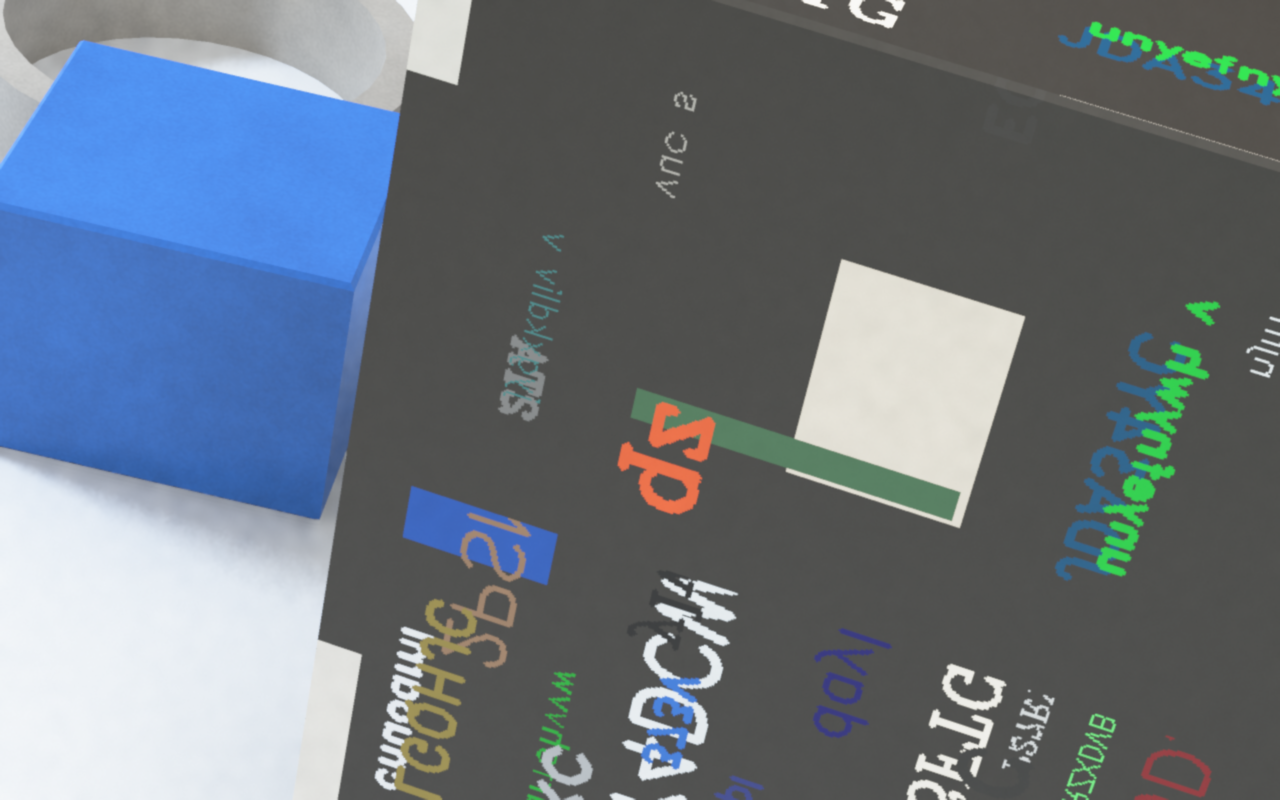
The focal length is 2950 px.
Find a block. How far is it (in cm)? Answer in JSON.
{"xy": [189, 276], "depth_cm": 48.0}
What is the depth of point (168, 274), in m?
0.481
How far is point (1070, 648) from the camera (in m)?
0.355
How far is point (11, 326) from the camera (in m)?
0.491
